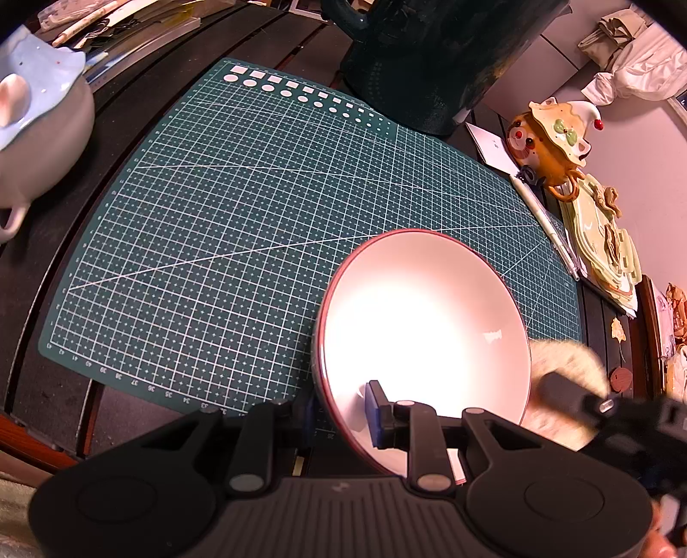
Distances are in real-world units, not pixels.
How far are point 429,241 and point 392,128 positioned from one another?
7.40 inches

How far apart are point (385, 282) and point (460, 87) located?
23.4 centimetres

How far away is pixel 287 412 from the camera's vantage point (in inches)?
4.02

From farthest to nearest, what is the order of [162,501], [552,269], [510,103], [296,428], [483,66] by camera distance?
1. [510,103]
2. [552,269]
3. [483,66]
4. [296,428]
5. [162,501]

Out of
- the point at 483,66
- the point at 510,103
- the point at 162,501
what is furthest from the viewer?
the point at 510,103

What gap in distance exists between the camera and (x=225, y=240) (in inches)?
7.05

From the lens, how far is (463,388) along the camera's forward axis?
0.16 meters

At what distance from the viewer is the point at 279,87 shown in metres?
0.24

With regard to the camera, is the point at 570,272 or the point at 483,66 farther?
the point at 570,272

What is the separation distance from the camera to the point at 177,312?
15.8 centimetres

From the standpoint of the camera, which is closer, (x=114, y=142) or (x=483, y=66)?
(x=114, y=142)

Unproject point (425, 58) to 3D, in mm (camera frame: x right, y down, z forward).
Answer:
(75, -227, 209)

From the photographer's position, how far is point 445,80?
0.741 ft

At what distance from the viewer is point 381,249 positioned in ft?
0.47

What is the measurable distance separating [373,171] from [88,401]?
257mm

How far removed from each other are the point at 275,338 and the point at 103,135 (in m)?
0.21

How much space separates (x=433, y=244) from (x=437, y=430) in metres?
0.10

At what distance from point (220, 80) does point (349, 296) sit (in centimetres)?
24.4

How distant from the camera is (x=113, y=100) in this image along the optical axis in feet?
0.58

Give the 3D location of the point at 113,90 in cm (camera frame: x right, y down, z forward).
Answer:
(-20.7, -20.1, 17.8)

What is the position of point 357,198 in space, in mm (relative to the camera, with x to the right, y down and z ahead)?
(12, -85, 225)

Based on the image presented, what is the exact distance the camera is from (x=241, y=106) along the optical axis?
0.705 ft
